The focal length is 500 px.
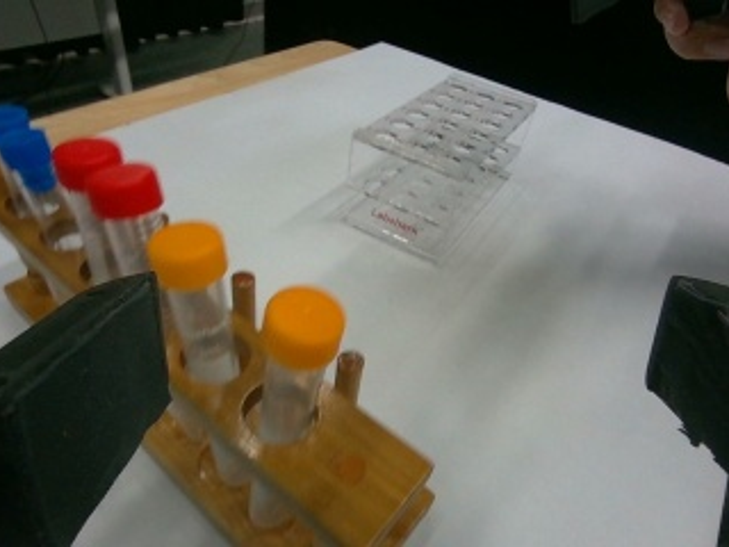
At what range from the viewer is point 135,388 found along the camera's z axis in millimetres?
77

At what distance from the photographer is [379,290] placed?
1.048 feet

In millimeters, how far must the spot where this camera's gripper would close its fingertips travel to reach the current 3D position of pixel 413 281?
217

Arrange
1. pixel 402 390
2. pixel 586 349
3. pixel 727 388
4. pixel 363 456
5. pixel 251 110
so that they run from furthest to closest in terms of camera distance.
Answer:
pixel 251 110 → pixel 586 349 → pixel 402 390 → pixel 363 456 → pixel 727 388

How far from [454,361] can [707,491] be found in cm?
13.5

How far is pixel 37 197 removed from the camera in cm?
18.3

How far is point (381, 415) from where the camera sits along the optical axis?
25.0cm

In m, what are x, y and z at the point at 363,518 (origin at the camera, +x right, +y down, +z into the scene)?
(0.000, 0.064, 0.128)

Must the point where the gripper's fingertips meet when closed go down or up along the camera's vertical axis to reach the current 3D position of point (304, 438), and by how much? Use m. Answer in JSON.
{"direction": "down", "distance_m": 0.040}

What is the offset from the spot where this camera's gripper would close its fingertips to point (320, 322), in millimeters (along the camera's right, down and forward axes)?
(-20, 5, 11)

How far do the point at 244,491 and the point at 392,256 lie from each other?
0.191 metres

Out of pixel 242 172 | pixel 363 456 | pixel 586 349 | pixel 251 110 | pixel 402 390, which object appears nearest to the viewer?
pixel 363 456

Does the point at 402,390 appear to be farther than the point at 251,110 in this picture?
No

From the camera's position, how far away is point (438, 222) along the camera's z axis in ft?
1.104

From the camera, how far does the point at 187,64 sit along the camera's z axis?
7.087 feet

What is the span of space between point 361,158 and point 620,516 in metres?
0.327

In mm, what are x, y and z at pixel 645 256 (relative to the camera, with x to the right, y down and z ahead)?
(216, -13, 381)

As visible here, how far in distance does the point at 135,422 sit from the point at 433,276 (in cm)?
27.3

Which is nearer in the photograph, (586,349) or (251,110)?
(586,349)

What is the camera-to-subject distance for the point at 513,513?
22.0cm

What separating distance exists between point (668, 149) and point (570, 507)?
1.501 ft

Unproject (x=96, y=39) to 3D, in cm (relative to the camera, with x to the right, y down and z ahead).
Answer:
(-112.7, -98.3, 205.8)

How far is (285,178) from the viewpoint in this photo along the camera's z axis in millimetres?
407

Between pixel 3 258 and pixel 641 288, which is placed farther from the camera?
pixel 641 288

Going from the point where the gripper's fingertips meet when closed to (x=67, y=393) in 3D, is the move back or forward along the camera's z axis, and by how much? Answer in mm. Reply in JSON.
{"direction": "back", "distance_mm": 53}

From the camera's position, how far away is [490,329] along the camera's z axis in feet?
1.000

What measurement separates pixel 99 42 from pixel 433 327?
2.346m
